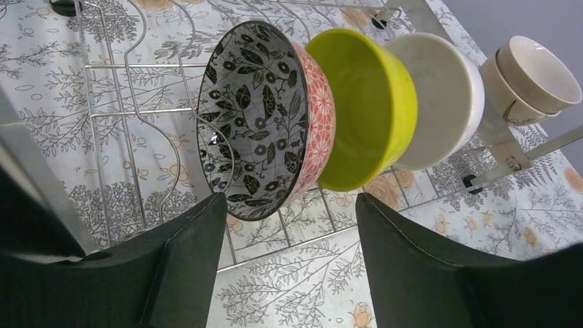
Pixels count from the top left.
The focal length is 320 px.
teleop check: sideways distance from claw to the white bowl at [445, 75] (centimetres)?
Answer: 11.0 cm right
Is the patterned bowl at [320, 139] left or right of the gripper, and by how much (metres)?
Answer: 0.014 m right
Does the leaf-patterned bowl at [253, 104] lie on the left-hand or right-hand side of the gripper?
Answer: Left
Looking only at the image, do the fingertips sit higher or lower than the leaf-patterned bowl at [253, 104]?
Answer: Lower
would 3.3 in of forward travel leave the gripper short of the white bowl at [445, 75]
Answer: Yes
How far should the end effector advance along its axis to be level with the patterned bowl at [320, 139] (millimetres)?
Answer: ~27 mm
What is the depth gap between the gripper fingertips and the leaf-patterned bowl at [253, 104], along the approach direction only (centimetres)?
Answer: ~9.1 cm
